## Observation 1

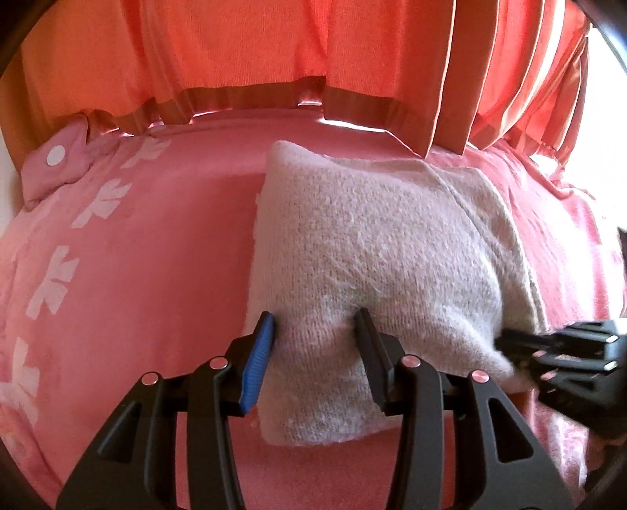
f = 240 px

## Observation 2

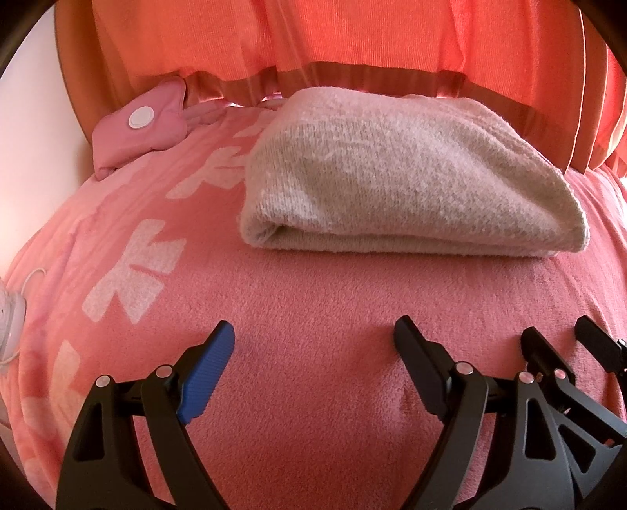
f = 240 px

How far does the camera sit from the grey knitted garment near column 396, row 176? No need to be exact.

Approximately 118 mm.

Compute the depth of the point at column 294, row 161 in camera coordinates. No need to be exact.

Maybe 123 mm.

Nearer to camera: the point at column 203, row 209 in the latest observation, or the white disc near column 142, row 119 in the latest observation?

The point at column 203, row 209 in the latest observation, it seems.

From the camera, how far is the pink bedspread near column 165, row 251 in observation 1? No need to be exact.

The pink bedspread near column 165, row 251 in observation 1 sits about 204 mm away.

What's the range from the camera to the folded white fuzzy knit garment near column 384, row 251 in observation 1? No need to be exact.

140 mm or so.

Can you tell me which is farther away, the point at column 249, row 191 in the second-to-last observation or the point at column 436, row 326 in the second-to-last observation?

That's the point at column 249, row 191 in the second-to-last observation.

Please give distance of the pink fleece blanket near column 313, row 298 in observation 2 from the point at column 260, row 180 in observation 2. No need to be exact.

~73 mm

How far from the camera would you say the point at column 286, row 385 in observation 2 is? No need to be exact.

About 105 mm from the camera.

